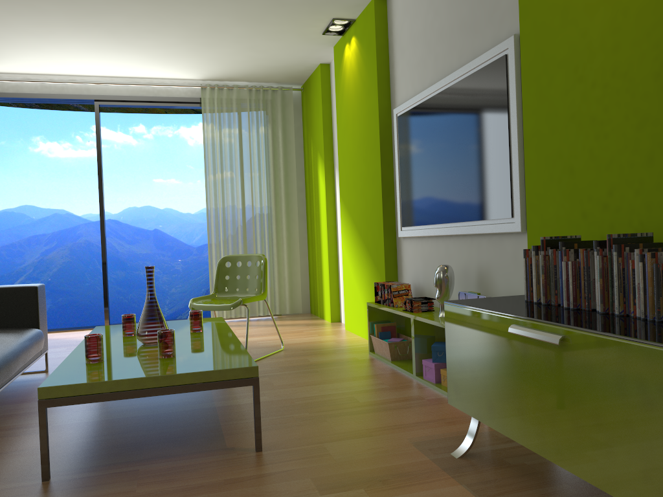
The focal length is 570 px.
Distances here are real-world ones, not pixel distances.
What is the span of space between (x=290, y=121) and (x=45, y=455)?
4.95m

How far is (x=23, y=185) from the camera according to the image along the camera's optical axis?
1121 centimetres

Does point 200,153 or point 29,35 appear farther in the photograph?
point 200,153

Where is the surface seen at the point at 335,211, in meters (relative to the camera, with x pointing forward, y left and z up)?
(5.86, -0.04, 0.37)

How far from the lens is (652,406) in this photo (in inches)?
50.6

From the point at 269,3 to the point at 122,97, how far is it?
2.55m

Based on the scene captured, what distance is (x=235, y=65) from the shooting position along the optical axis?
575 centimetres

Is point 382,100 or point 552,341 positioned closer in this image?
point 552,341

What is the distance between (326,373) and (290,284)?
9.65 ft

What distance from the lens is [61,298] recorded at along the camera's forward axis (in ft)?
37.8

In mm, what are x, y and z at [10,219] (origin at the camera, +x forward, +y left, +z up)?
(11073, 6199, 568)

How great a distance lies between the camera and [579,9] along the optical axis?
2184 millimetres

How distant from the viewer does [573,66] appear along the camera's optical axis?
7.31 ft

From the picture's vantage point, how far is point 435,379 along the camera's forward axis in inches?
125

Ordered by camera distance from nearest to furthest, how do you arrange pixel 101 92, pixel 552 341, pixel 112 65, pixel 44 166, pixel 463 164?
pixel 552 341
pixel 463 164
pixel 112 65
pixel 101 92
pixel 44 166

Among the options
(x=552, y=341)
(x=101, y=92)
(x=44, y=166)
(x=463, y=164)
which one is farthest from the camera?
(x=44, y=166)

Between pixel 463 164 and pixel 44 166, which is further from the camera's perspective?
pixel 44 166

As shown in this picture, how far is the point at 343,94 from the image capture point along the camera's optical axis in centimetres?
510

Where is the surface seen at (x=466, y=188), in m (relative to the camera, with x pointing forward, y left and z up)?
(3.21, -0.76, 0.33)

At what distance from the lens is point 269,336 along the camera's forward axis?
517 centimetres

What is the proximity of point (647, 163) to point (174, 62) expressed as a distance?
15.6ft

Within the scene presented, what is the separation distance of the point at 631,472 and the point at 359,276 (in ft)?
11.8

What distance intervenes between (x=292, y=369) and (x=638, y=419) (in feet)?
8.71
